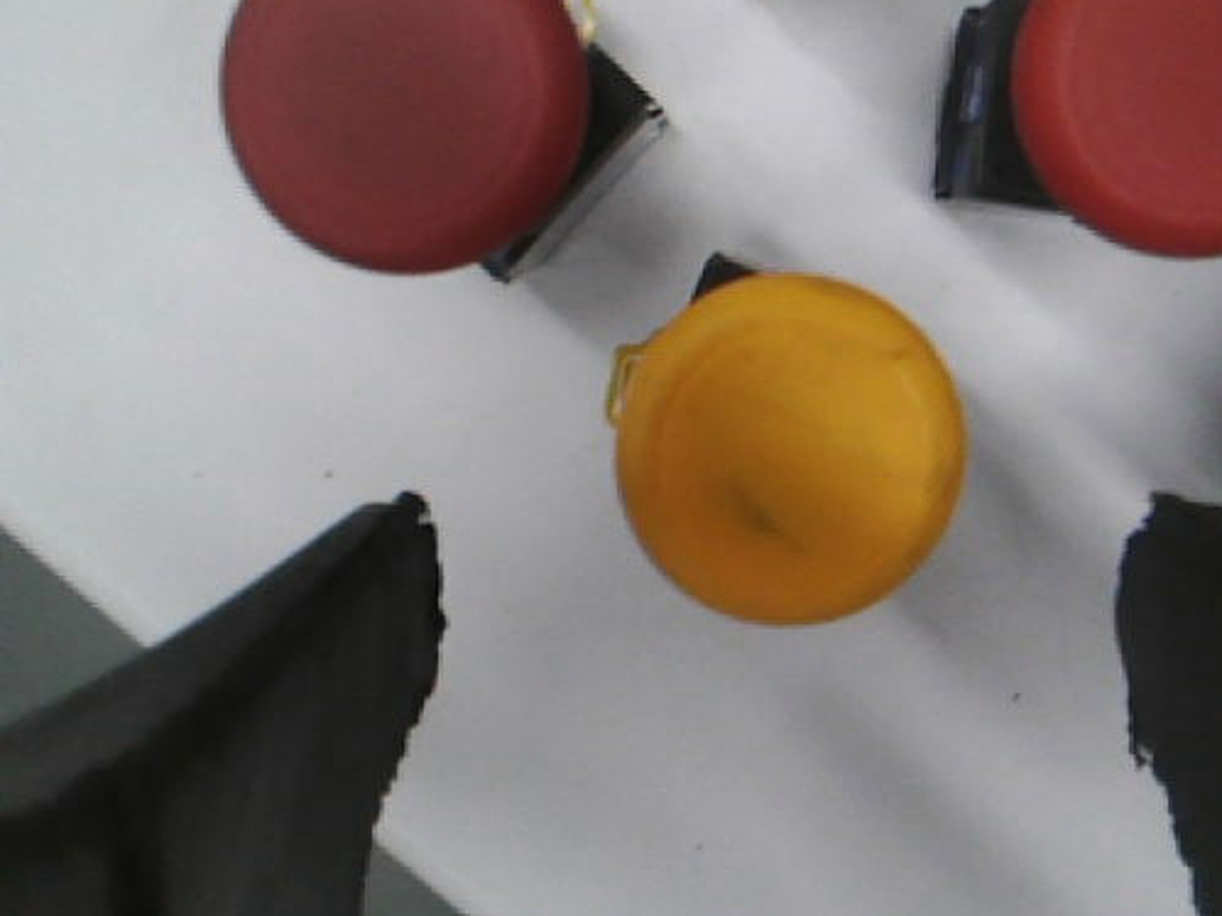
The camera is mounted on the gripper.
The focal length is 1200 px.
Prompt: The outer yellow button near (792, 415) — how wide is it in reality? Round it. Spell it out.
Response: four centimetres

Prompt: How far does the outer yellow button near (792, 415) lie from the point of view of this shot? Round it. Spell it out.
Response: thirteen centimetres

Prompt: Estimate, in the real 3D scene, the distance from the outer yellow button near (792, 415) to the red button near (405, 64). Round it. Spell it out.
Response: five centimetres

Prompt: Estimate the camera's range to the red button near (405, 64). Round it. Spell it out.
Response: twelve centimetres

